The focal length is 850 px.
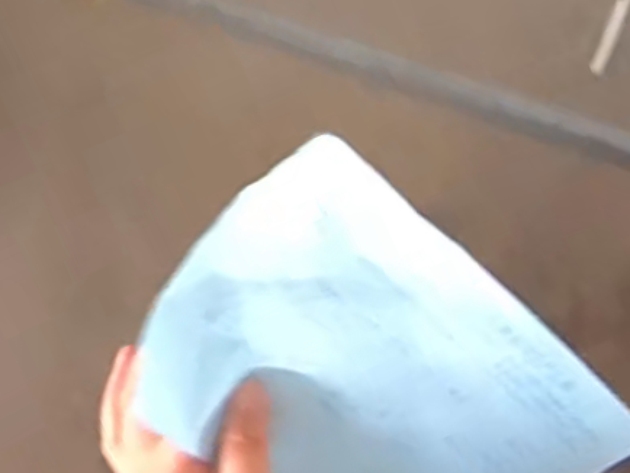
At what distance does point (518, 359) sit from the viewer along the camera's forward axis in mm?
368

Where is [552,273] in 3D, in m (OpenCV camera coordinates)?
(0.373, 0.058, 1.319)

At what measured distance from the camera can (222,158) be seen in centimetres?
144.8

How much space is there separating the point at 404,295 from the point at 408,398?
0.170ft

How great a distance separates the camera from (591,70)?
57.37 inches

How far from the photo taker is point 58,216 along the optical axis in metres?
1.426

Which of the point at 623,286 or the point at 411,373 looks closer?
the point at 411,373

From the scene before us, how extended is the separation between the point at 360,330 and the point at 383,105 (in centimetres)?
104.8

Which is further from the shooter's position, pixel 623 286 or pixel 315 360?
pixel 623 286

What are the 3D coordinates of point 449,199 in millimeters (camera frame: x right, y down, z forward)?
(220, -61, 1372)

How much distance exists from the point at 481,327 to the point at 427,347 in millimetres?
24

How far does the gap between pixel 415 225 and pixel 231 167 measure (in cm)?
113.5

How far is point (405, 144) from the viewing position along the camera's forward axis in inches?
54.92

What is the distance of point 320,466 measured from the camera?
381mm

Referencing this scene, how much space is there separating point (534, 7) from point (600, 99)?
20.0cm

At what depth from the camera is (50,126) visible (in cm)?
143.7

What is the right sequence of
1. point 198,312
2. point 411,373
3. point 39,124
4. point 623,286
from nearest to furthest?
point 198,312, point 411,373, point 623,286, point 39,124

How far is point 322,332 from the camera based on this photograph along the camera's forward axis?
13.75 inches

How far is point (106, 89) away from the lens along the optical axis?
145.8 cm

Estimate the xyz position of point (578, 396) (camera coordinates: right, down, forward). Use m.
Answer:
(0.117, 0.071, 0.375)

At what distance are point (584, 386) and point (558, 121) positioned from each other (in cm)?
91.1

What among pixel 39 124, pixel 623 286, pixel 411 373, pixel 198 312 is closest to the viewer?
pixel 198 312

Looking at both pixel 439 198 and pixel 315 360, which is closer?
pixel 315 360
